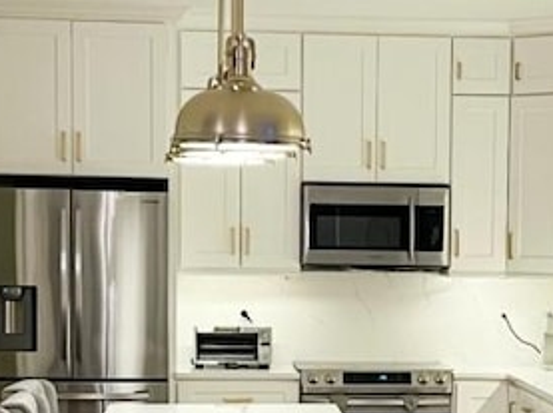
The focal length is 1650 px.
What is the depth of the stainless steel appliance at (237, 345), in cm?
817.2
